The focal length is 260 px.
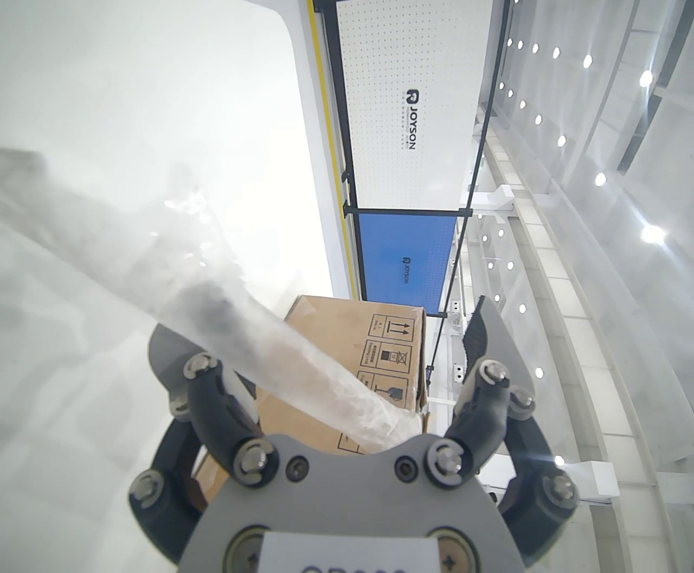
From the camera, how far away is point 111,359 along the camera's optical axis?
13.4 centimetres

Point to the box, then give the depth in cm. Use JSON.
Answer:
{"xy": [353, 347], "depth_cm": 27.7}

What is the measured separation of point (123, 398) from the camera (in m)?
0.141

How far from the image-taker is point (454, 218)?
2261 mm

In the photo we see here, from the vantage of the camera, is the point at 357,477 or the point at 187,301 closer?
the point at 357,477

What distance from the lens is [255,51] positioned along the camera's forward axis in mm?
221

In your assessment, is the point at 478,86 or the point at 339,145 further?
the point at 339,145

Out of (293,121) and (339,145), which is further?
(339,145)

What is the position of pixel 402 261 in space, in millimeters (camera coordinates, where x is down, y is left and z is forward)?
(-268, -535, 2705)

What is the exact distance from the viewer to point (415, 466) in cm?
6.1

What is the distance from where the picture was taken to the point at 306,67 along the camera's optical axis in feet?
4.935

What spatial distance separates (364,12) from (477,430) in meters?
2.199

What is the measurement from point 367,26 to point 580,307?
629.4 centimetres

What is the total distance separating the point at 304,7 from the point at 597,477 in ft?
21.340

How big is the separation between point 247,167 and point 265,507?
24.7 centimetres

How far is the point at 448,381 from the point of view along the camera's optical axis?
652.2cm

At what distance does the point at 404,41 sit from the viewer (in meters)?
1.520

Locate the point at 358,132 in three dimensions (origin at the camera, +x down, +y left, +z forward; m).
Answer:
(-1.184, -0.058, 1.959)
